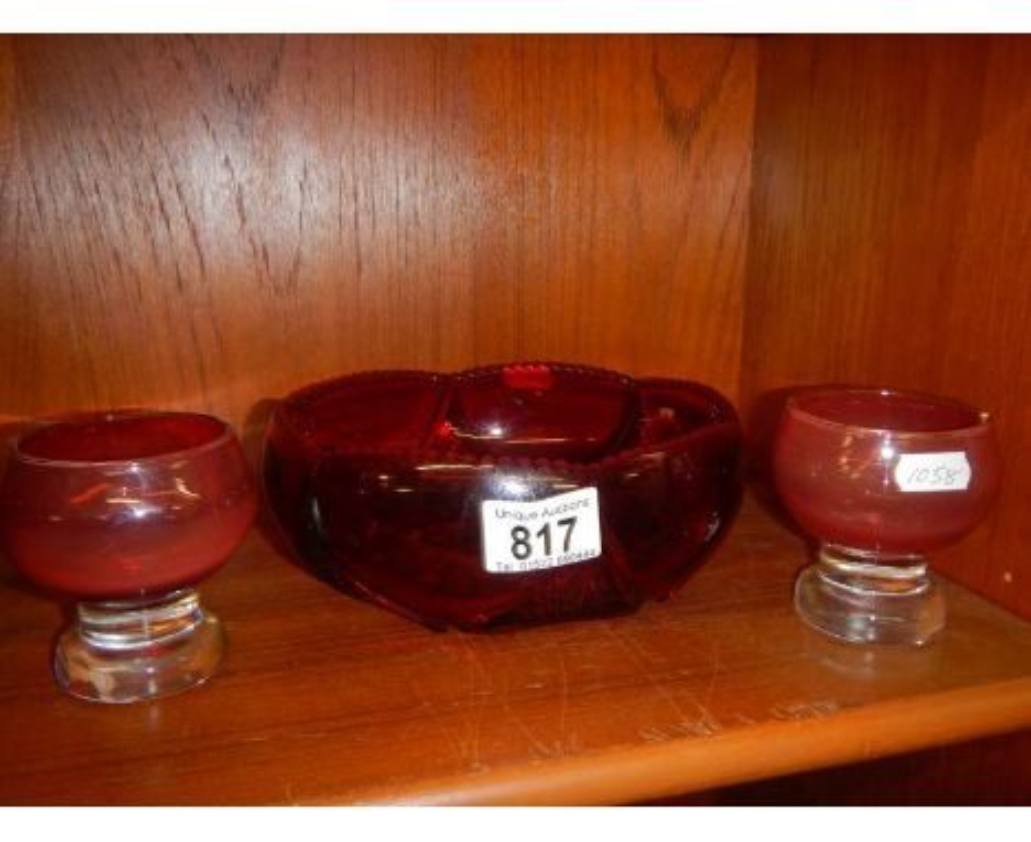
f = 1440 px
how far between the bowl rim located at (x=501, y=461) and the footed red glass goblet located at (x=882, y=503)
The estimated distance from the footed red glass goblet located at (x=882, y=503) to the bowl rim located at (x=501, y=461) is 15.0 centimetres.
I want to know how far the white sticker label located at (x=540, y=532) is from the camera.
The white sticker label located at (x=540, y=532) appears at a camera distance of 55.1 centimetres.
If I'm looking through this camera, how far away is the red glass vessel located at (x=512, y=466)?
The red glass vessel located at (x=512, y=466) has a depth from the camera of 55.3 centimetres.
